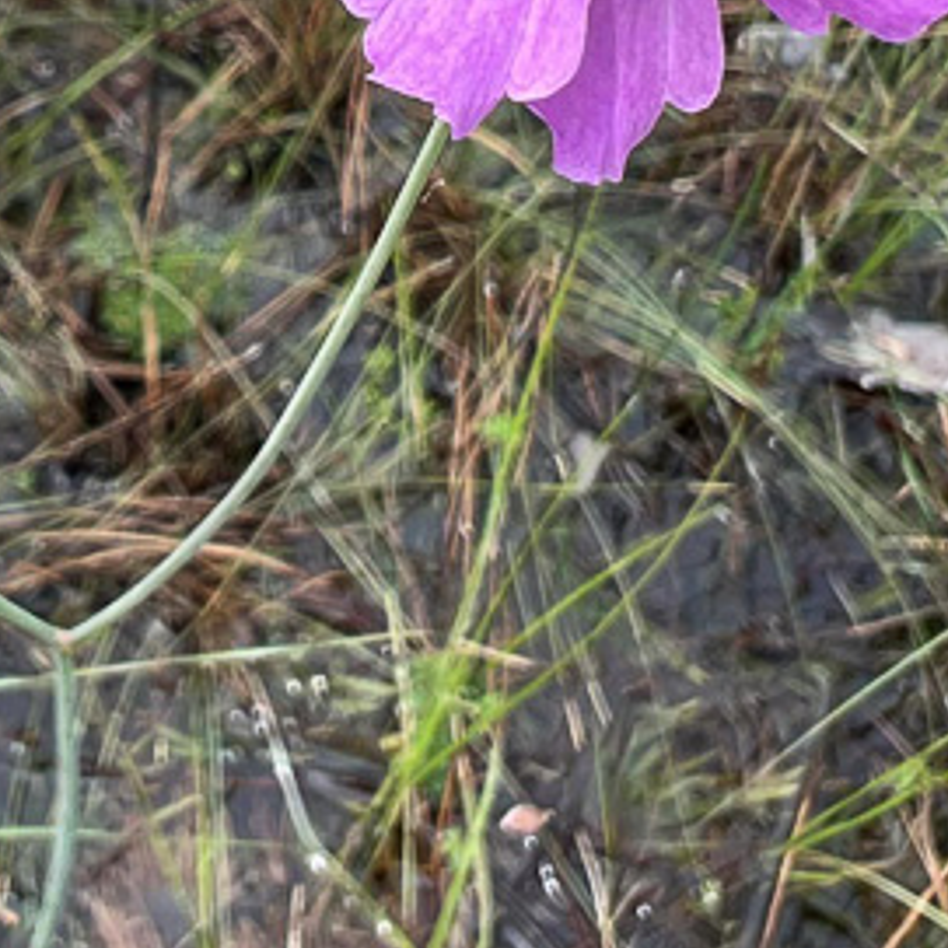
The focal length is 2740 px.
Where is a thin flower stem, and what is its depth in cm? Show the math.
Position in the image: (288, 414)
Opposite edges: (78, 645), (442, 120)
Size in pixels = sqrt((442 - 78)^2 + (645 - 120)^2) = 639 px
Real size: about 3.9 cm
Distance = focal length * real size / size in pixels = 2740 * 3.9 / 639 = 16.7 cm
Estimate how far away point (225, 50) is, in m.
0.219
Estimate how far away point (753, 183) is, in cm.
21.5
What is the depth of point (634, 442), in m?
0.211
